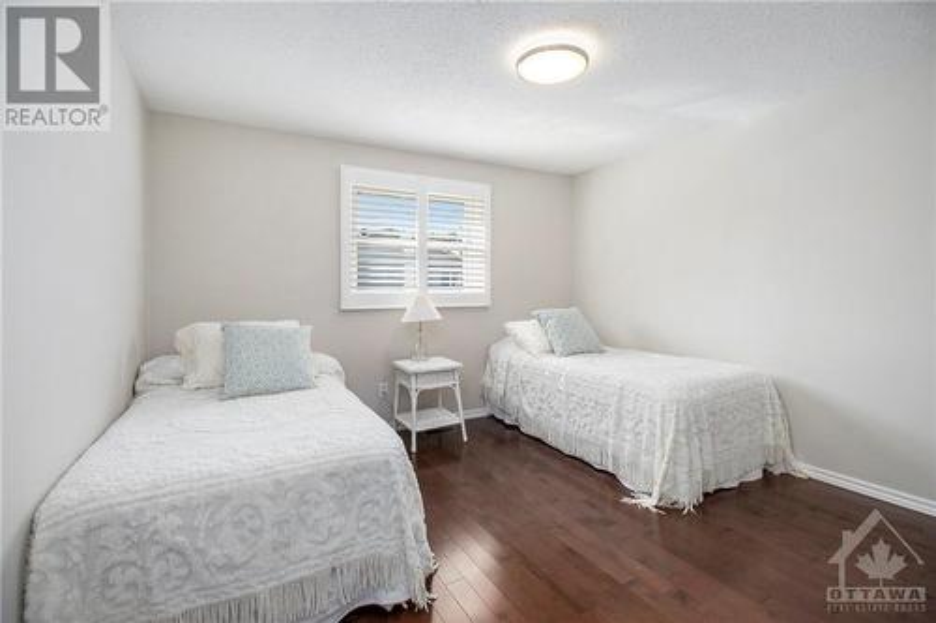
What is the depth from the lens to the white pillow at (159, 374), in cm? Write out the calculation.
Edges: (135, 380), (183, 371)
Actual size parallel to the image plane ≈ 28.0 cm
Apparent size = sqrt((183 - 135)^2 + (380 - 371)^2) = 49 px
Focal length ≈ 410 px
Distance from the camera = focal length * actual size / apparent size = 410 * 28.0 / 49 = 234.3 cm
